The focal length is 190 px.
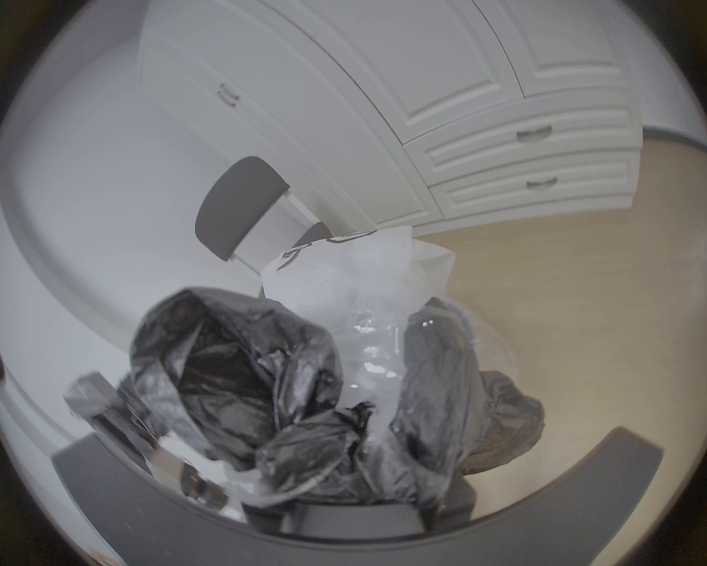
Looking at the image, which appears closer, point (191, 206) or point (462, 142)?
point (462, 142)

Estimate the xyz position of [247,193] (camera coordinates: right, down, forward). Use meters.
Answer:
(-0.364, -0.307, 0.565)

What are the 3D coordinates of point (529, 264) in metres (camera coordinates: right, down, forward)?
(0.583, -0.063, 0.495)

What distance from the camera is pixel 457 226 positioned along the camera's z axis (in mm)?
775

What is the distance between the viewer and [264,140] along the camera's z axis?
667mm

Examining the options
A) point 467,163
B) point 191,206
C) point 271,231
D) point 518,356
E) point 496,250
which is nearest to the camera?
point 518,356

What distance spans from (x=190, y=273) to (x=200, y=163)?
69.6 cm

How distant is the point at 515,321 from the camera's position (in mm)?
455

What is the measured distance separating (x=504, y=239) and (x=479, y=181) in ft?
0.78

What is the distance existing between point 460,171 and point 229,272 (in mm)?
1263

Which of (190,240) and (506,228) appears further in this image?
(190,240)

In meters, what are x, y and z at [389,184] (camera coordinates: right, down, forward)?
(0.140, -0.394, 0.708)

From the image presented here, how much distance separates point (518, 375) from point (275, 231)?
1443 millimetres

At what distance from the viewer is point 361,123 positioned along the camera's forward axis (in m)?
0.51

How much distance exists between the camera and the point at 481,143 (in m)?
0.42

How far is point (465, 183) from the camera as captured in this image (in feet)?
1.87

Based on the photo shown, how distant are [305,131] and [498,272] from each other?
866 mm

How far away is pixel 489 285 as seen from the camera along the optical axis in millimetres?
569

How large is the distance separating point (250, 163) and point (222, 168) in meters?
0.75

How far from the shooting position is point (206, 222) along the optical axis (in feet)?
1.86

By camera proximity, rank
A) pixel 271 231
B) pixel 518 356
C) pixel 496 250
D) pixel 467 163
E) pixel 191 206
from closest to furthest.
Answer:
pixel 518 356 < pixel 467 163 < pixel 496 250 < pixel 191 206 < pixel 271 231

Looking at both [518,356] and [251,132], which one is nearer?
[518,356]

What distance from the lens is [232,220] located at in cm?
58.9
